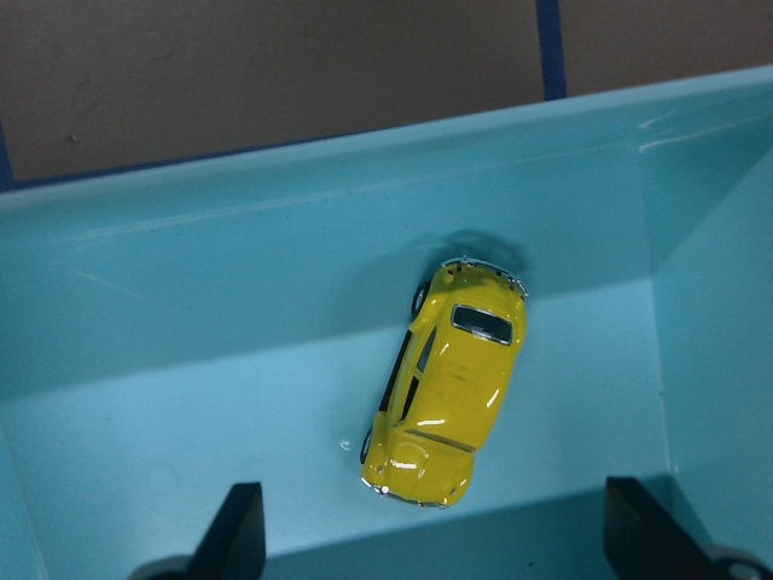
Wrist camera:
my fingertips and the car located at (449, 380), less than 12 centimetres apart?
yes
